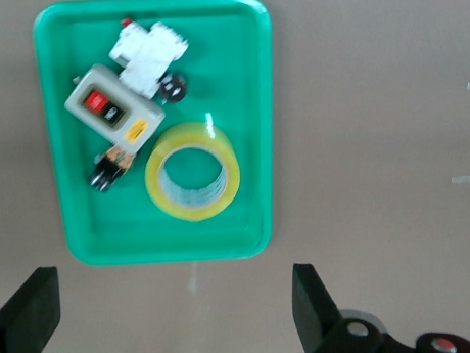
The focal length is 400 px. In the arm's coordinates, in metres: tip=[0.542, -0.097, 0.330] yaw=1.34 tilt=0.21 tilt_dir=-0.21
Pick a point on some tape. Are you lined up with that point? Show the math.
Tape: pixel (191, 205)
Going straight down, the gripper lands at: (192, 92)
Offset right in the image ≈ -0.003 m
Offset up in the image ≈ -0.130 m
Image right, in the arm's axes = (cos(yaw), sin(yaw)) = (cos(1.34), sin(1.34)) = (0.229, 0.973)
Image up, in the arm's axes = (-sin(yaw), cos(yaw)) = (-0.973, 0.229)
Move = offset right × image right + offset up × image up = -0.003 × (0.229, 0.973) + (-0.130) × (-0.973, 0.229) = (0.126, -0.033) m
Goal = tip + move = (0.542, -0.097) + (0.126, -0.033) = (0.668, -0.130) m
Distance to move = √(0.126² + (-0.033)²) = 0.130 m
Lined up (within 0.02 m)? 0.130 ≥ 0.02, so no
